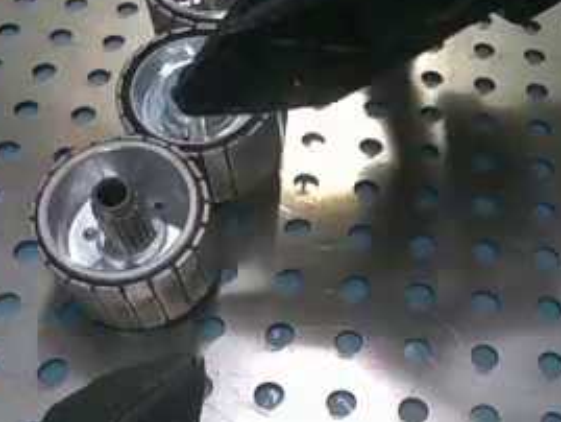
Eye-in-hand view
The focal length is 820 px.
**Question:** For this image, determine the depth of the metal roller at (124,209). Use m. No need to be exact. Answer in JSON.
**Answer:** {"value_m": 0.16}

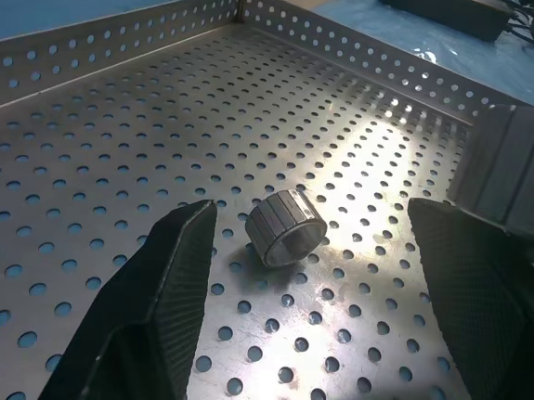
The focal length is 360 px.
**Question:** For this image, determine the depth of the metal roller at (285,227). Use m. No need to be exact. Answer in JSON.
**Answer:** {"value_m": 0.16}

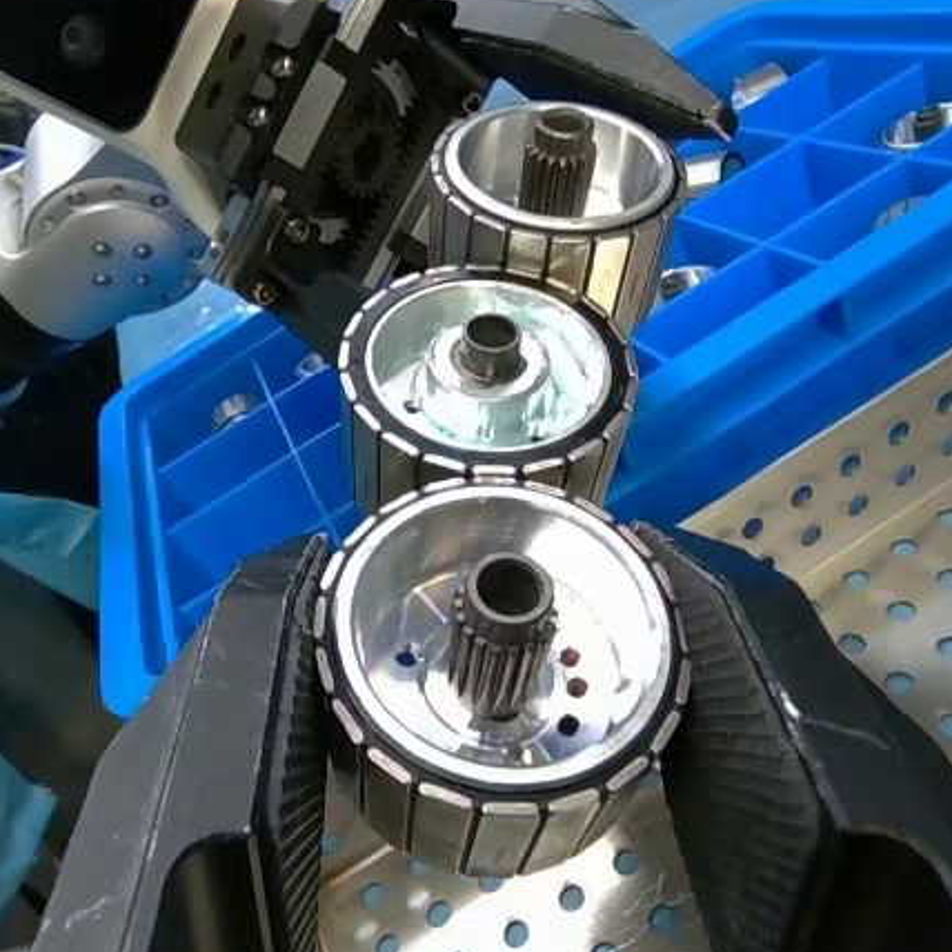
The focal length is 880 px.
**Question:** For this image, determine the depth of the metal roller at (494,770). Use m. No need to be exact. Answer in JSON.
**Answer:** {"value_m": 0.08}

